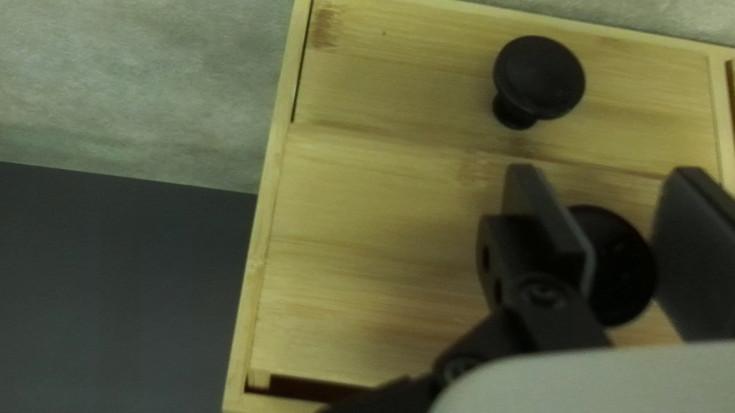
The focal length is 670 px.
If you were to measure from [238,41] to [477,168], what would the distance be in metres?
0.157

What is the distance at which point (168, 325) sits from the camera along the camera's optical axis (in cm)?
48.0

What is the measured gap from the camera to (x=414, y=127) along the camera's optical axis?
0.225 metres

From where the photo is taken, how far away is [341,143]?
190mm

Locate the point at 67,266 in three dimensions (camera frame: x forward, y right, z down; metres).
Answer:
(0.480, -0.217, 0.043)

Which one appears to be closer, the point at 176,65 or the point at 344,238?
the point at 344,238

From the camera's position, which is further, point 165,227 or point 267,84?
point 165,227

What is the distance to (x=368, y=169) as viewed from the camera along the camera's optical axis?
18.8 centimetres

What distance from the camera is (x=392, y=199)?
0.185 metres

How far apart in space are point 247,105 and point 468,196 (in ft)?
0.659

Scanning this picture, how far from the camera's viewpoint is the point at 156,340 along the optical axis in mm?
477

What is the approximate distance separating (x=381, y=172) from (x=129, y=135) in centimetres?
27.2

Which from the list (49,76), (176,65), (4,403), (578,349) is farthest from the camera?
(4,403)

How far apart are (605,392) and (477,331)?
39 mm

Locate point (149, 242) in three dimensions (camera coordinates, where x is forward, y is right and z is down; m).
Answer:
(0.490, -0.161, 0.026)

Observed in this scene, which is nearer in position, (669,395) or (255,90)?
(669,395)

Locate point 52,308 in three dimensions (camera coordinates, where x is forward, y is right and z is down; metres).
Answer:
(0.473, -0.225, 0.073)

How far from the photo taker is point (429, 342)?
6.83 inches

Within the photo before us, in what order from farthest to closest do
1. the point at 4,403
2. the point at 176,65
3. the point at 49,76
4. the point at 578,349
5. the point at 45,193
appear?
the point at 45,193
the point at 4,403
the point at 49,76
the point at 176,65
the point at 578,349

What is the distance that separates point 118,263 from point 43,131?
0.375 ft

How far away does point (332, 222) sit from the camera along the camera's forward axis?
181 millimetres

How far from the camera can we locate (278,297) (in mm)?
172

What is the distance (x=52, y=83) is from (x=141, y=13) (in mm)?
100
